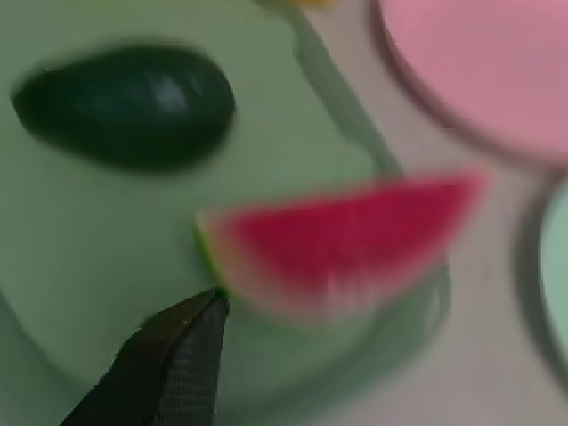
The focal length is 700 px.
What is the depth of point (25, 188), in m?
0.304
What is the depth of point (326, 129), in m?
0.371
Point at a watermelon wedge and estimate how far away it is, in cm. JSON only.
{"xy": [312, 261], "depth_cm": 32.1}
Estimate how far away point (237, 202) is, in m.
0.332
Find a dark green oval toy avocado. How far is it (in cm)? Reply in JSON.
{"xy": [134, 106], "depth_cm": 29.7}
